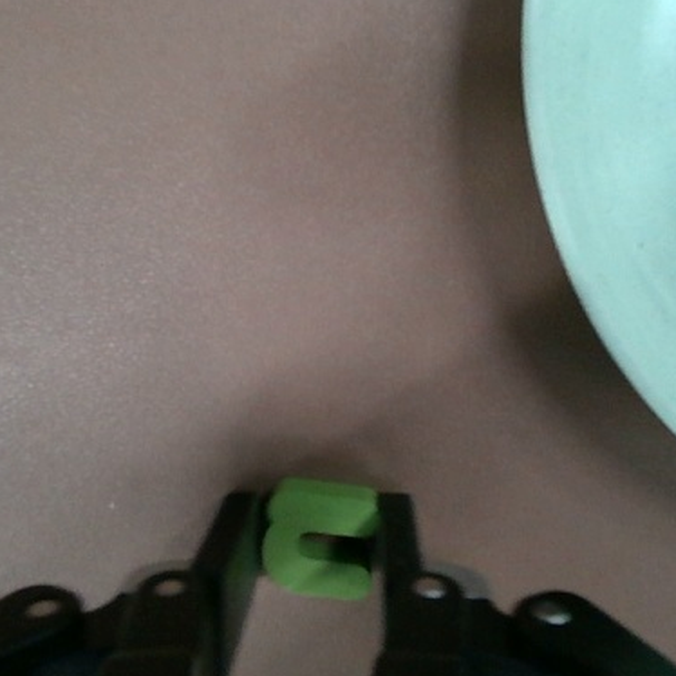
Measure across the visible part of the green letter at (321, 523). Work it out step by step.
Physical span ≈ 2.4 cm
Edges: (313, 595), (326, 481)
Span in pixels = √((326 − 313)² + (595 − 481)²) = 115 px
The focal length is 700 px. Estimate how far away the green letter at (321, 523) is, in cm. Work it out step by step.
Distance = focal length × physical span ÷ span in pixels = 700 × 2.4 ÷ 115 = 14.6 cm
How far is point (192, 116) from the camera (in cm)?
14.5
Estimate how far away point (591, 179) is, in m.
0.130
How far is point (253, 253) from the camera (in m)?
0.149
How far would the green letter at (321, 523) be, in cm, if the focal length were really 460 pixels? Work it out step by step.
Distance = focal length × physical span ÷ span in pixels = 460 × 2.4 ÷ 115 = 9.6 cm
